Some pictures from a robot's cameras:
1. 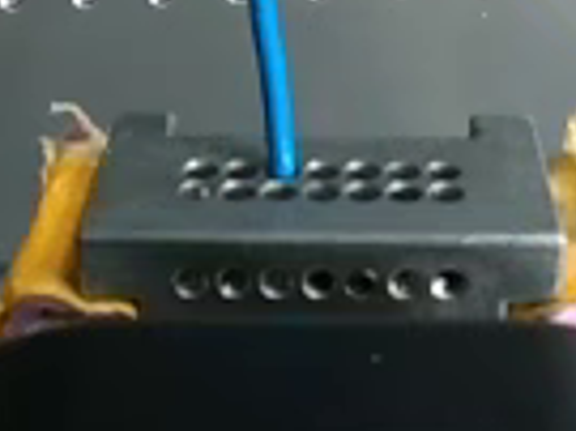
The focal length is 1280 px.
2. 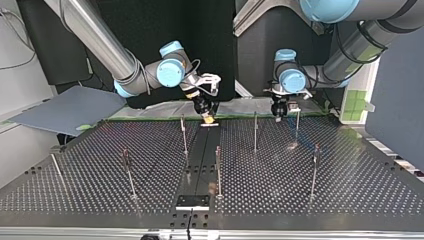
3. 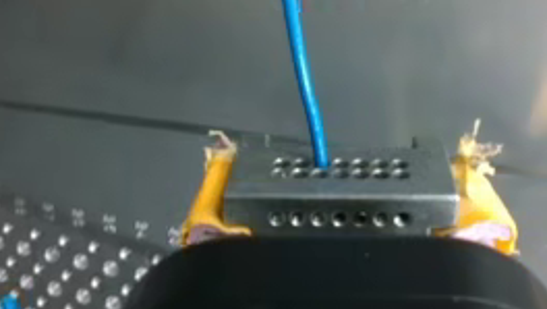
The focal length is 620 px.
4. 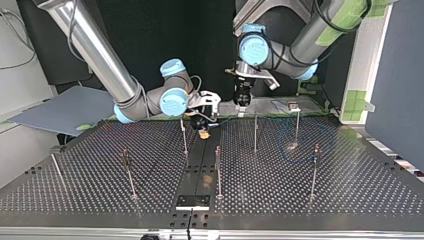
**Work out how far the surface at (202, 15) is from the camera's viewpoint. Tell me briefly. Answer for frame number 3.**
27.3 centimetres, roughly.

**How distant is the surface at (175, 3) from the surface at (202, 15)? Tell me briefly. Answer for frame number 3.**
approx 1.4 centimetres

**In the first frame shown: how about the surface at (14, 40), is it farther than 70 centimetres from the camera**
No

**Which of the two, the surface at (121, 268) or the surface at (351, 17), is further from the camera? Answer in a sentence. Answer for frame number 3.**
The surface at (121, 268) is the farther one.

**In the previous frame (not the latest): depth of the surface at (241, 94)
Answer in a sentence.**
Its depth is about 27.3 centimetres.

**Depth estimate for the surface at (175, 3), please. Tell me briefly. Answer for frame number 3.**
Maybe 27.7 centimetres.

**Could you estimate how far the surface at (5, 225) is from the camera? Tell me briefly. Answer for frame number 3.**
36.2 centimetres, roughly.

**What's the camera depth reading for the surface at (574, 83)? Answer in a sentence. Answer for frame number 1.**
The camera is 28.7 centimetres from the surface at (574, 83).

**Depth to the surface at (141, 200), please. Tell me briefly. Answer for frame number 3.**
Maybe 31.3 centimetres.

